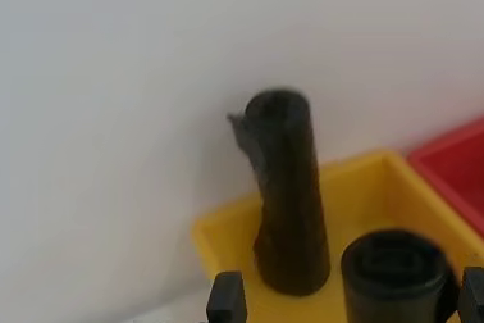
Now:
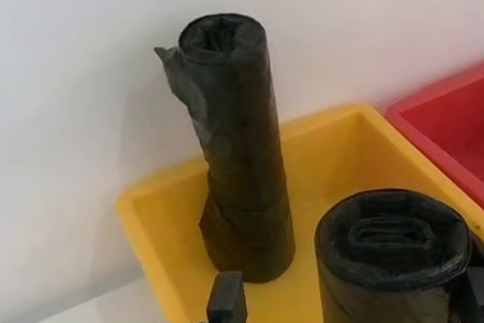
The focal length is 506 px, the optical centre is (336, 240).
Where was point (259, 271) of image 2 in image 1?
[300, 286]
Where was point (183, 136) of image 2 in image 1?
[243, 178]
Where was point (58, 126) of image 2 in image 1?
[152, 171]
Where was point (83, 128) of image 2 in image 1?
[170, 173]
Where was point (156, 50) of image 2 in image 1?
[228, 117]
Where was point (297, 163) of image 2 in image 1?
[333, 199]
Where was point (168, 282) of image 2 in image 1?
hidden
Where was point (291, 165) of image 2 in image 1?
[328, 201]
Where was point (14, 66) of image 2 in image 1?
[128, 130]
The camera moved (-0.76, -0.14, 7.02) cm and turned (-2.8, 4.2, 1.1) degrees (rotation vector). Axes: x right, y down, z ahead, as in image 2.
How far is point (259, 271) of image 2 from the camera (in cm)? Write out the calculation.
In image 1: (300, 286)
Lens distortion: small
Without the rotation = (300, 286) rotated by (2.8, -4.2, -1.1) degrees = (263, 262)
Disparity in y = 262 - 271 = -9 px, too small to triangulate
Estimated depth ≈ 32.7 cm
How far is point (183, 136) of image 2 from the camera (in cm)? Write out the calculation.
In image 1: (243, 178)
Lens distortion: small
Without the rotation = (243, 178) rotated by (2.8, -4.2, -1.1) degrees = (202, 154)
Disparity in x = 202 - 183 = 19 px
Pixels from centre = 202 - 336 = -134 px
Depth = (focal length × move right - pixels from centre × move ahead) / disparity = (506 × (-0.76) - (-134) × 7.02) / 19 = (-384.56 - (-940.68)) / 19 = 556.12 / 19 = 29.3 cm
